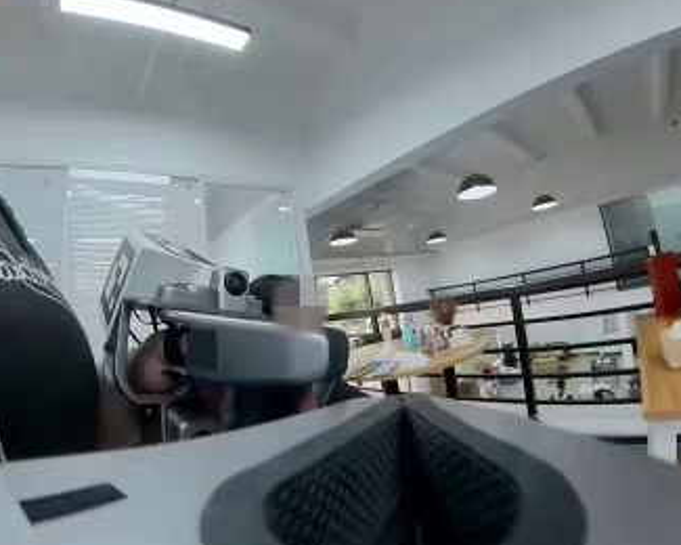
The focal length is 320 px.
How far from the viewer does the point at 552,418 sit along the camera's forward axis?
1688 millimetres

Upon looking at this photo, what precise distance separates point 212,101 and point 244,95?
0.400m

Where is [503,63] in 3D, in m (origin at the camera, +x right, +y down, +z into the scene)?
(1.061, -1.404, 1.662)

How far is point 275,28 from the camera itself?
8.356ft

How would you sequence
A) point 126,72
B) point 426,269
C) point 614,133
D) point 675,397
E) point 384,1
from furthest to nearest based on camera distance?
point 426,269, point 614,133, point 126,72, point 384,1, point 675,397

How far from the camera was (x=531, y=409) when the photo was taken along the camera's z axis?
1.766 meters

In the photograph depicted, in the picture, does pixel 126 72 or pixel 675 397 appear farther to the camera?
pixel 126 72

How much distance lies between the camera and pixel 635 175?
4.311 metres

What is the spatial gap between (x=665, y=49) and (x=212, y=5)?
3.486 m

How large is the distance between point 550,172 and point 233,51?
6222 mm

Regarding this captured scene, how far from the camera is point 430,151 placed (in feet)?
7.711

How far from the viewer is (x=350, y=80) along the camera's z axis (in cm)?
294.1

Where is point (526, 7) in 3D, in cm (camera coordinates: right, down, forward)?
(121.3, -181.8, 147.5)

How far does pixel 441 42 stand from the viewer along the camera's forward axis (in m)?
2.061

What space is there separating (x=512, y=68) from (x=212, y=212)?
113.01 inches

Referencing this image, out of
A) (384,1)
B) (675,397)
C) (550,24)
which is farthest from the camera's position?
(384,1)

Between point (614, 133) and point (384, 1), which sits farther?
point (614, 133)

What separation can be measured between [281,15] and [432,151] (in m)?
1.928

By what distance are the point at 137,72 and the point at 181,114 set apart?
2.109 feet

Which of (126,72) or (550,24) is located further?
(126,72)

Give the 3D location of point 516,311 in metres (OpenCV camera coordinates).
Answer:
(1.116, 0.271, 1.830)

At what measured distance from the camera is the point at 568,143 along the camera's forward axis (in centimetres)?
503.5

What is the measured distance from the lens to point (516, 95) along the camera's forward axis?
5.281ft
